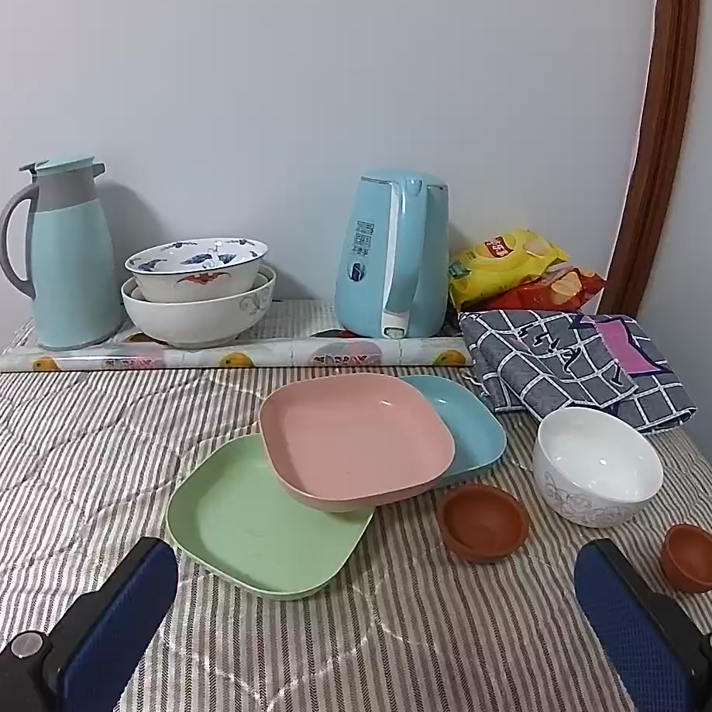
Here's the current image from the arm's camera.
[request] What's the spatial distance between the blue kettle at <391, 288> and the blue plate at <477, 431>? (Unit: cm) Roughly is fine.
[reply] 18 cm
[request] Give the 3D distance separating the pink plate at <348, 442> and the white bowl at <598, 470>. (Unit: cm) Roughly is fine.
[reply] 23 cm
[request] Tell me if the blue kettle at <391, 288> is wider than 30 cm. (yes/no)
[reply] no
